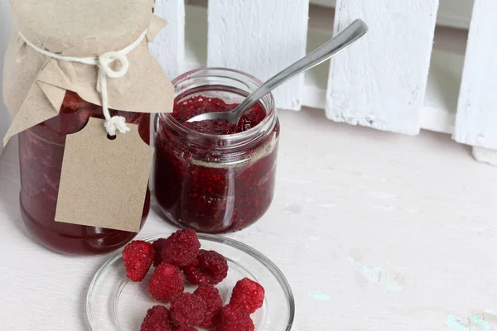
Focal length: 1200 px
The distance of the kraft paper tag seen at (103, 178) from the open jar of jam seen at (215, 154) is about 6.3 centimeters.
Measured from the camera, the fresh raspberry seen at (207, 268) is 65.2 centimeters away.
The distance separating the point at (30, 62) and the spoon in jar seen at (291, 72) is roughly 15.8 centimeters.
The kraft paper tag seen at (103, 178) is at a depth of 63.7 centimeters.
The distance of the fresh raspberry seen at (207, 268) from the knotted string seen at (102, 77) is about 12.7 centimeters.
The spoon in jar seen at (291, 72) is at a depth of 68.0 centimeters.
